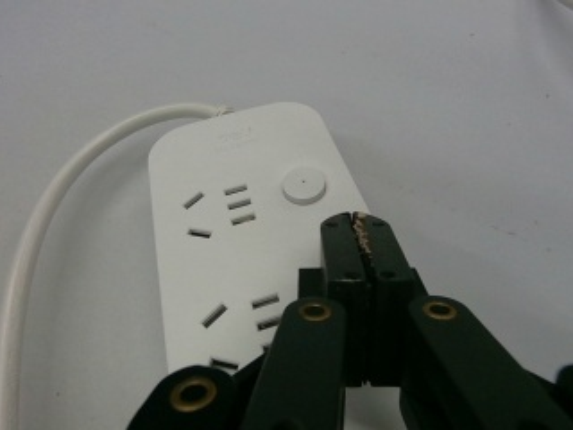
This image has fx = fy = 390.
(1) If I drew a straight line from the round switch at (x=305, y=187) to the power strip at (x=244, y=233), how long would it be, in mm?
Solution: 25
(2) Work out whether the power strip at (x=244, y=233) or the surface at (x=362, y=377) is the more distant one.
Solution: power strip at (x=244, y=233)
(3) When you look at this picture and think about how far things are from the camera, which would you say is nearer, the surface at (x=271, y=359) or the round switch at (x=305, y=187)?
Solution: surface at (x=271, y=359)
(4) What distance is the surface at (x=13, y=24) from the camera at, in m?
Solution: 0.274
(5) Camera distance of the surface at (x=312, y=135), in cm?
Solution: 14.5
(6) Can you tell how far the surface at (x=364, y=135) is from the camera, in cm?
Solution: 18.6
